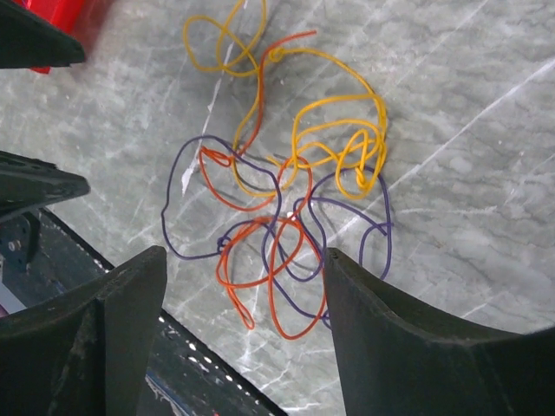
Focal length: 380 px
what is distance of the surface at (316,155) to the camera 225 mm
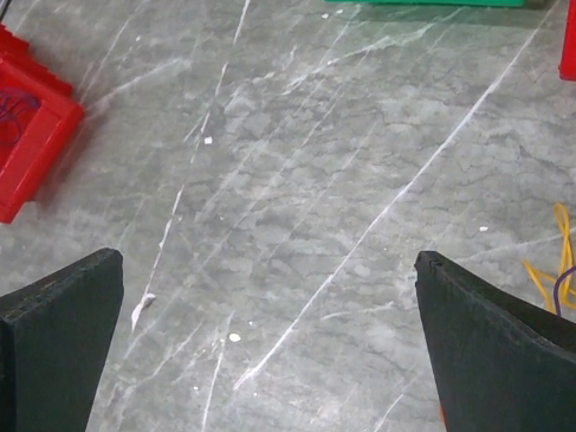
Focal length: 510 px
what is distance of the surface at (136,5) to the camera 438 mm
